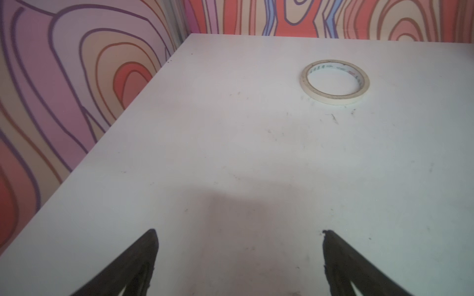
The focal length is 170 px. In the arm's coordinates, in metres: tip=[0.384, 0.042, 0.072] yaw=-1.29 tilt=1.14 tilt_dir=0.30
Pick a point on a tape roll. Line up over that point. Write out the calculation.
Tape roll: pixel (325, 98)
Going straight down, the gripper lands at: (242, 254)
Offset right in the picture ≈ 0.119 m
Offset up in the picture ≈ 0.169 m
Picture right, in the arm's axes = (cos(yaw), sin(yaw)) = (cos(-1.29), sin(-1.29)) = (0.277, -0.961)
Picture up, in the arm's axes = (-sin(yaw), cos(yaw)) = (0.961, 0.277)
Move = offset right × picture right + offset up × picture up = 0.119 × (0.277, -0.961) + 0.169 × (0.961, 0.277) = (0.195, -0.068) m
New position = tip + move = (0.384, 0.042) + (0.195, -0.068) = (0.579, -0.026) m
Distance to move = √(0.195² + (-0.068)²) = 0.207 m
Lined up already (within 0.02 m)? 0.207 ≥ 0.02, so no
